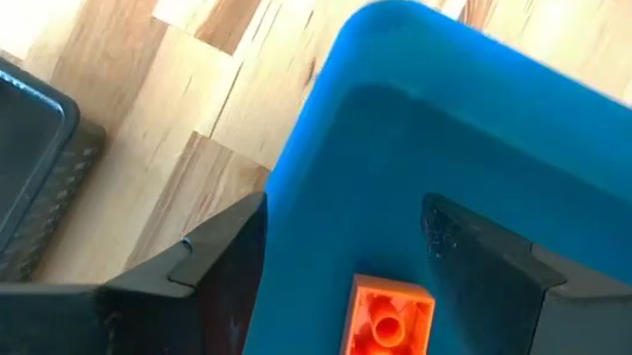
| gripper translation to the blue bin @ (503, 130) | 8 centimeters right, then 0 centimeters up, then 8 centimeters forward |
